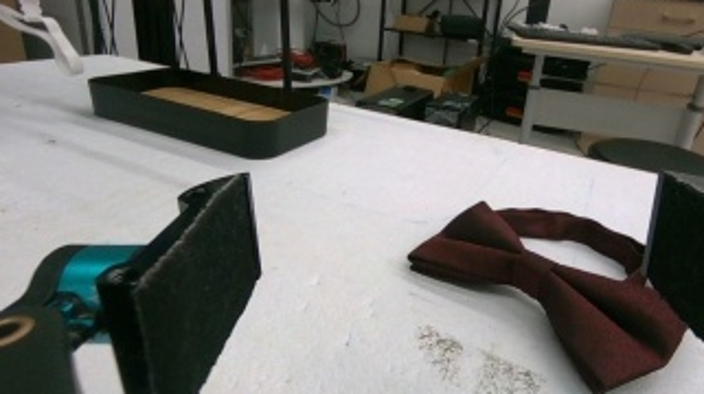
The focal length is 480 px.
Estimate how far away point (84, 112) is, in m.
0.417
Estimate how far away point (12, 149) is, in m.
0.329
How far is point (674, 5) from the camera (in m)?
2.134
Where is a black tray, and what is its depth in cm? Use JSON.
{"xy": [257, 141], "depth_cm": 34.8}
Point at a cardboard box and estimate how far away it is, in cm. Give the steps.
Pixel: (400, 73)
Endpoints: (366, 79), (472, 76)
Span in the image = sqrt((472 - 366)^2 + (79 - 76)^2) = 106 px
Actual span ≈ 61.7 cm
Distance from the camera = focal length * actual span / span in the image = 480 * 61.7 / 106 = 279.4 cm
